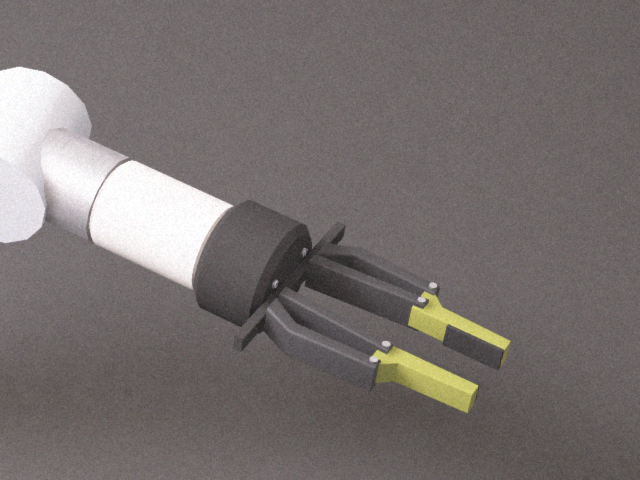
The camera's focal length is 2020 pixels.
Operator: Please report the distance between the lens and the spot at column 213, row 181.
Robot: About 150.8 centimeters.
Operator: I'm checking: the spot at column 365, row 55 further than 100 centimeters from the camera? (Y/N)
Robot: Y
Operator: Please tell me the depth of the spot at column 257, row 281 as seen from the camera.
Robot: 111.1 centimeters.
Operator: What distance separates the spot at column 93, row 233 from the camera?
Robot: The spot at column 93, row 233 sits about 115.7 centimeters away.
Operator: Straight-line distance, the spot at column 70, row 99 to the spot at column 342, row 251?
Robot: About 18.8 centimeters.
